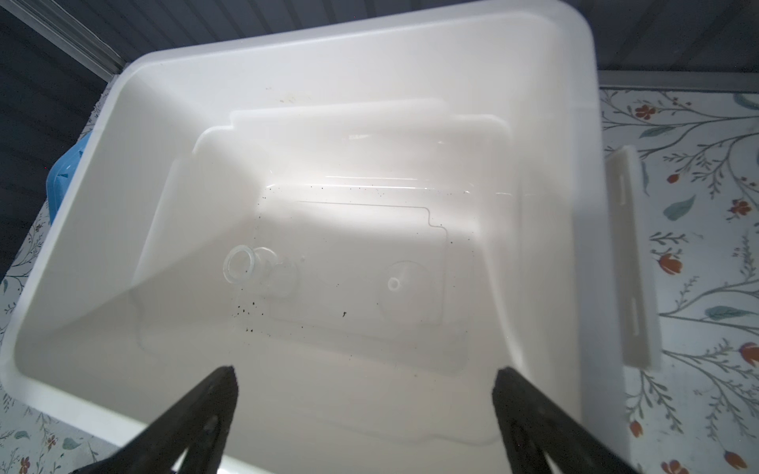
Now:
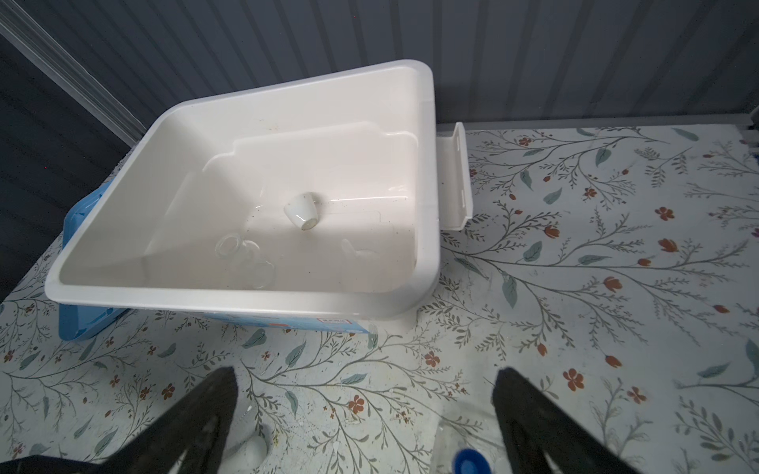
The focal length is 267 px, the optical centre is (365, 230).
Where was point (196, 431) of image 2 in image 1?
on the gripper
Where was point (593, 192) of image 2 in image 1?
[745, 208]
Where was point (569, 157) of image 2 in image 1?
[715, 145]
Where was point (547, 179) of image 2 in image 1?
[673, 179]
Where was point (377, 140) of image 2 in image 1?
[442, 125]
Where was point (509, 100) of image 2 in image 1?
[631, 40]
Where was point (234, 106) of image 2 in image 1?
[226, 65]
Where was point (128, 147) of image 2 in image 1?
[105, 82]
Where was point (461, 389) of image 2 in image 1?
hidden
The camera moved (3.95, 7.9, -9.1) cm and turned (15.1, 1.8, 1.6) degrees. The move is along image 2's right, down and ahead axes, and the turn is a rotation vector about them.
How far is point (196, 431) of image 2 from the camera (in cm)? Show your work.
Same point in image 1: it moves with the camera, so can't triangulate
Estimated depth: about 7.2 cm
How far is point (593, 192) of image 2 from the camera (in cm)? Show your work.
Same point in image 1: (745, 208)
Lens distortion: small
With the camera's turn undone = (745, 208) rotated by (-15.1, -1.8, -1.6) degrees = (724, 268)
Parallax in x = 724 - 593 = 131 px
Pixels from centre = 724 - 365 = 359 px
Depth = (focal length * move right - pixels from centre * move ahead) / parallax = (267 * 3.95 - 359 * (-9.1)) / 131 = (1054.65 - (-3266.9)) / 131 = 4321.55 / 131 = 33.0 cm
